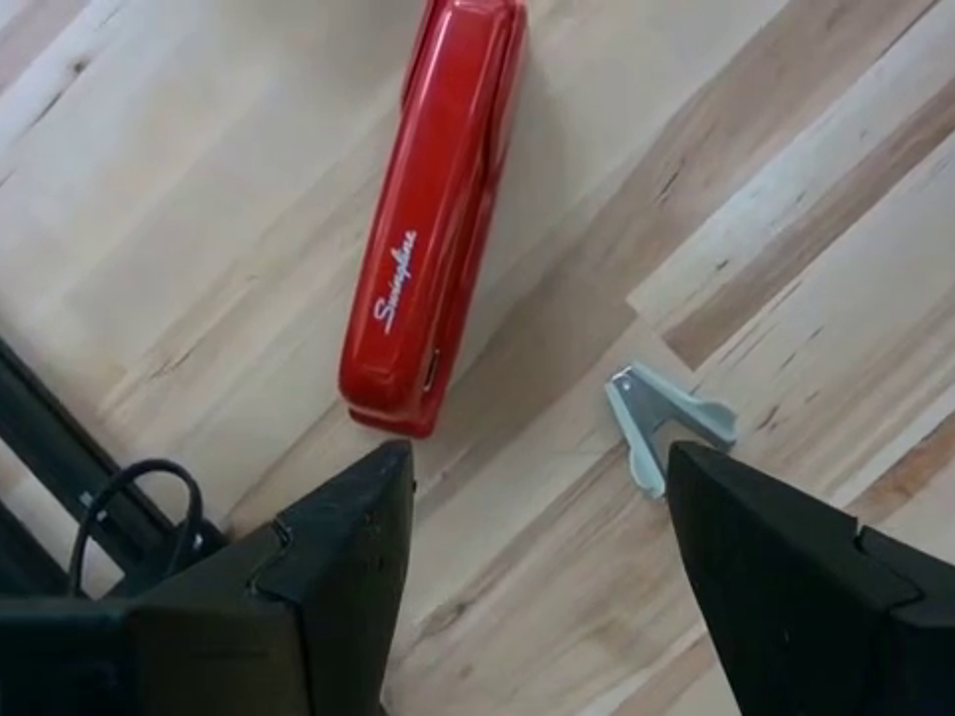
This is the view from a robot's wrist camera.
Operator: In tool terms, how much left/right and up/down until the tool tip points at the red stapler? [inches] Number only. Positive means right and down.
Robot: -1.1, -1.0
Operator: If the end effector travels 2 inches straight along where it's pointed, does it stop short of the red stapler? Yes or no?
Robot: Yes.
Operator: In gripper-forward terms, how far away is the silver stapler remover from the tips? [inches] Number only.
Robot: 6.1
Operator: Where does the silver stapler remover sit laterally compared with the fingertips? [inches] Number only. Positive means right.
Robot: +2.5
